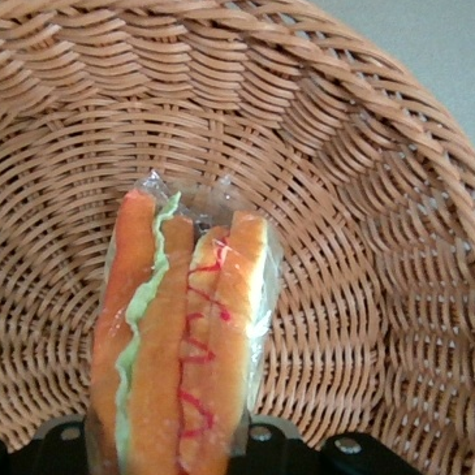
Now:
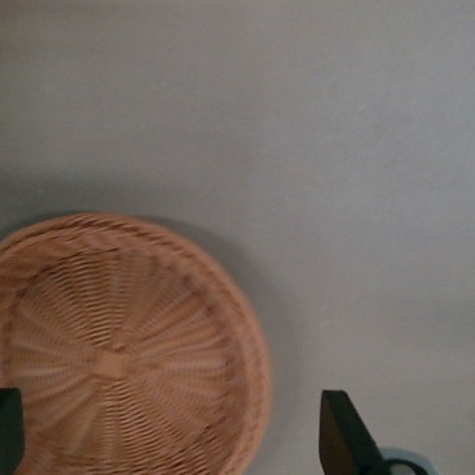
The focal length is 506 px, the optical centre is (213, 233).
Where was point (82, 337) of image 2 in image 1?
[87, 285]
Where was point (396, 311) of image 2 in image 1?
out of view
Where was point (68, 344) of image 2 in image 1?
[49, 290]
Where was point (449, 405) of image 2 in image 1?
out of view
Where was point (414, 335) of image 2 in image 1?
out of view
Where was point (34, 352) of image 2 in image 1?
out of view
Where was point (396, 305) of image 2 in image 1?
out of view
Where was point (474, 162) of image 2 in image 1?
out of view
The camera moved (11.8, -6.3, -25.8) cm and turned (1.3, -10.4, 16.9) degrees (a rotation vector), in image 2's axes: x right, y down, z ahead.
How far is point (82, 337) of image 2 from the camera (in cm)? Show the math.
In image 1: (87, 285)
Lens distortion: small
Without the rotation = (87, 285) rotated by (-1.3, 10.4, -16.9) degrees = (201, 315)
Parallax in x = 201 - 82 = 119 px
Pixels from centre = 201 - 213 = -12 px
Depth = (focal length * move right - pixels from centre * move ahead) / parallax = (506 * 11.8 - (-12) * (-25.8)) / 119 = (5970.8 - 309.6) / 119 = 5661.2 / 119 = 47.6 cm
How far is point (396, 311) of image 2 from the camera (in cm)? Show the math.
In image 1: out of view, so can't triangulate
Depth by eye ~ 46.2 cm
